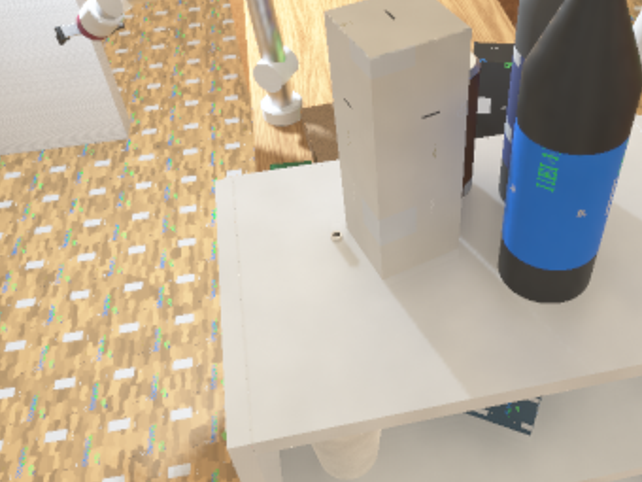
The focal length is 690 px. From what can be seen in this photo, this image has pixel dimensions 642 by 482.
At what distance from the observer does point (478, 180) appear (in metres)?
0.634

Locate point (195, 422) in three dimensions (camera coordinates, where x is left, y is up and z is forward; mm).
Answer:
(336, -490, 1915)

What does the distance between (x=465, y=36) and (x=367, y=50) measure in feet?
0.216

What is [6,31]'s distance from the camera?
2.470m

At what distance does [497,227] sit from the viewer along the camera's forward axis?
59.0 centimetres

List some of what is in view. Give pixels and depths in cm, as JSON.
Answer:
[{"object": "bottle", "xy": [576, 106], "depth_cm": 39.6}, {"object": "box", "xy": [401, 123], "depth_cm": 45.8}]

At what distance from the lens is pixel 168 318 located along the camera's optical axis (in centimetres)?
217.7

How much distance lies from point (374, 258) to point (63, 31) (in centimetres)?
111.7

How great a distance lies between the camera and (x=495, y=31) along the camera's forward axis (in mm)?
1553

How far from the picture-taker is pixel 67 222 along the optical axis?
99.56 inches

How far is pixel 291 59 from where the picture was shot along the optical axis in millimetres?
1311

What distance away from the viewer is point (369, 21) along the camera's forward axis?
44.5 centimetres

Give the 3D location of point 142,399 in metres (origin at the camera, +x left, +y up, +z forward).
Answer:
(0.491, -0.440, 1.985)
